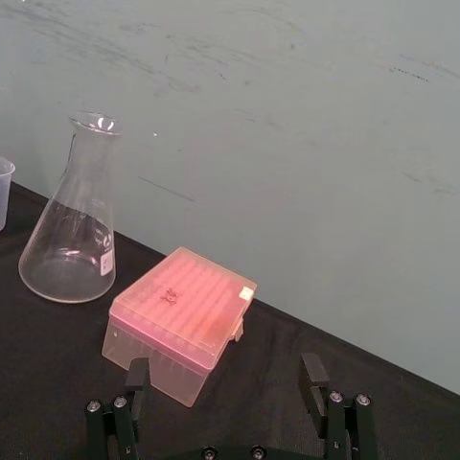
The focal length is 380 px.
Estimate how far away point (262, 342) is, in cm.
36.0
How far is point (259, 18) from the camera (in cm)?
54.6
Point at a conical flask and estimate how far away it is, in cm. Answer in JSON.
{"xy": [75, 230], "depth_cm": 30.1}
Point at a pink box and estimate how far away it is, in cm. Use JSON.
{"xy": [180, 321], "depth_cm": 26.7}
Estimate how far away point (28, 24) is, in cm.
67.3
